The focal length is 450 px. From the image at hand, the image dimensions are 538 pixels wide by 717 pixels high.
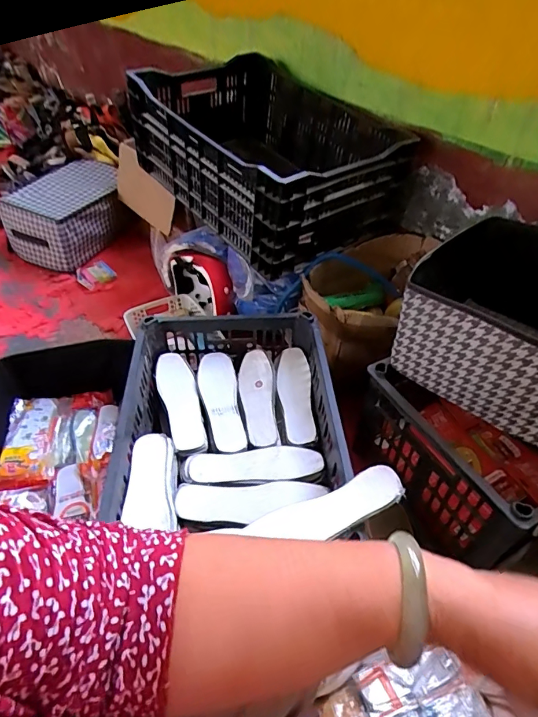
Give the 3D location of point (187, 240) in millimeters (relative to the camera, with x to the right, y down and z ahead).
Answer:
(-219, -315, 1208)

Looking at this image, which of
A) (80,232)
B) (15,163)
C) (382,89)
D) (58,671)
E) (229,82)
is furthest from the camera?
(15,163)

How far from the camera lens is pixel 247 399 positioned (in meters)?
0.87

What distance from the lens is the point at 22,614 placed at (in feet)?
0.70

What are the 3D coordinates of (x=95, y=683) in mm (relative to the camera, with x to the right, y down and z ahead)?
(-96, 180, 251)

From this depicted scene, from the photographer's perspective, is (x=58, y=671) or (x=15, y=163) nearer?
(x=58, y=671)

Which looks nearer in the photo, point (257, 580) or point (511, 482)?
point (257, 580)

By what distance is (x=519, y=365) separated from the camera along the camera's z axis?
612 mm

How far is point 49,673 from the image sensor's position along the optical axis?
8.97 inches

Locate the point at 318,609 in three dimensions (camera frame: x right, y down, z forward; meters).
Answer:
(0.029, 0.146, 0.262)

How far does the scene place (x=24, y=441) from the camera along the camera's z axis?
3.107ft

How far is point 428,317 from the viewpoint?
26.80 inches

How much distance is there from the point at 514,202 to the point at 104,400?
3.254ft

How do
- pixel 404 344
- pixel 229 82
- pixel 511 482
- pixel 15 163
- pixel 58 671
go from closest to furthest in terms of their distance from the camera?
1. pixel 58 671
2. pixel 404 344
3. pixel 511 482
4. pixel 229 82
5. pixel 15 163

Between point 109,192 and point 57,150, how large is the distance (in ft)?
1.79

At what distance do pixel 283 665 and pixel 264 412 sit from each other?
0.60m

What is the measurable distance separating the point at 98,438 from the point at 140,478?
1.028 ft

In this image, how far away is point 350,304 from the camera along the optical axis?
41.54 inches

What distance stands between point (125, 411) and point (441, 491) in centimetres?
53.5

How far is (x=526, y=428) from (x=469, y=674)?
0.38 m

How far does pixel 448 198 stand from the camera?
3.387 ft

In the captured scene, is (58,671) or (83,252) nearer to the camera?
(58,671)

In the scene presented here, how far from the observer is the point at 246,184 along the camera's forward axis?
0.91m
